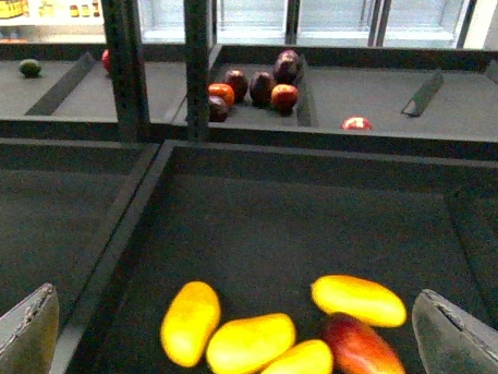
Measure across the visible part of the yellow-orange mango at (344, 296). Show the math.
True size ≈ 12.2 cm
Endpoints: (312, 288), (405, 312)
Size in the image = √((405 − 312)² + (312 − 288)²) = 96 px
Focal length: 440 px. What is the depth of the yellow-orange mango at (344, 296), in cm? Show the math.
Depth = focal length × true size ÷ size in the image = 440 × 12.2 ÷ 96 = 55.9 cm
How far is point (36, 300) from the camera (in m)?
0.089
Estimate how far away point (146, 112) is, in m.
0.893
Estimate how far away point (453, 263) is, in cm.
70.1
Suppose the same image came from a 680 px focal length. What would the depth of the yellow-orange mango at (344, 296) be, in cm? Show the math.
Depth = focal length × true size ÷ size in the image = 680 × 12.2 ÷ 96 = 86.4 cm
